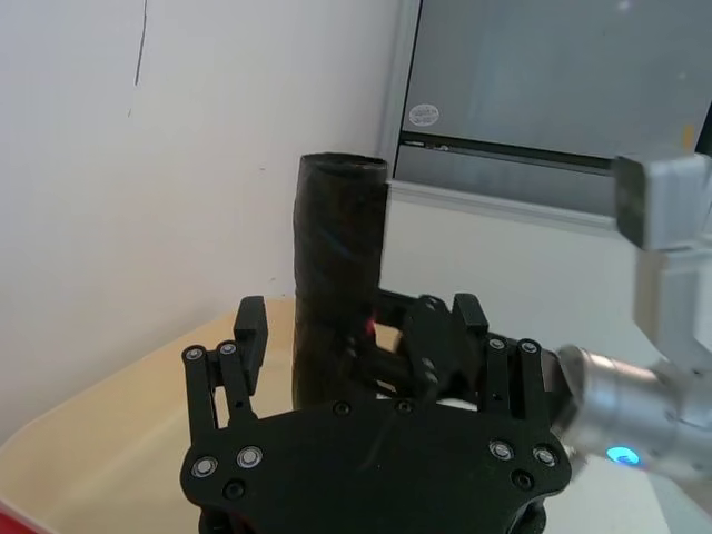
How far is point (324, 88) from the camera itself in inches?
26.66

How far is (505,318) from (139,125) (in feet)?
1.985

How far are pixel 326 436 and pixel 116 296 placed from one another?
364 mm

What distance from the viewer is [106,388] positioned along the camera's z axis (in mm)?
335

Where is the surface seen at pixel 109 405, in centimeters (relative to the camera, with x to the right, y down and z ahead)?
(-19.3, 10.4, 33.9)

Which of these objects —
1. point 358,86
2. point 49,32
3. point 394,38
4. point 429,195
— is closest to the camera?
point 49,32

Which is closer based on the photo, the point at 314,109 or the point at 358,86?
the point at 314,109

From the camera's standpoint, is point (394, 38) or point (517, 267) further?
point (394, 38)

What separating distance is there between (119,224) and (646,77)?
941mm

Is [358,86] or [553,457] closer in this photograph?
[553,457]

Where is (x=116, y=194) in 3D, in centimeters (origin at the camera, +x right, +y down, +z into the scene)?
(-20.7, -6.7, 37.6)

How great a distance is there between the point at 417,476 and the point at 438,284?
0.675 meters

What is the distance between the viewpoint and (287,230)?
0.677 meters

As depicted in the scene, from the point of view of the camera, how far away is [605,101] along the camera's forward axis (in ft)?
2.808

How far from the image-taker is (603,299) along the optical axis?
27.10 inches

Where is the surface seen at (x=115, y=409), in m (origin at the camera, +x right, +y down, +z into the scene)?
(-0.191, 0.109, 0.344)

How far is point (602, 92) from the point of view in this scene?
85.4 centimetres

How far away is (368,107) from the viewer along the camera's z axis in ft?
2.830

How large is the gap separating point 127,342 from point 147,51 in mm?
266

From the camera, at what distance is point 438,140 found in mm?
962

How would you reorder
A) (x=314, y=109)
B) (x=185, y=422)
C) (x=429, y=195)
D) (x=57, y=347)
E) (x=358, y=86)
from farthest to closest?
(x=358, y=86)
(x=429, y=195)
(x=314, y=109)
(x=185, y=422)
(x=57, y=347)

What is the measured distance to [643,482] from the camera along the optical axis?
439 millimetres

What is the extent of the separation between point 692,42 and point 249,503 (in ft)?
3.483
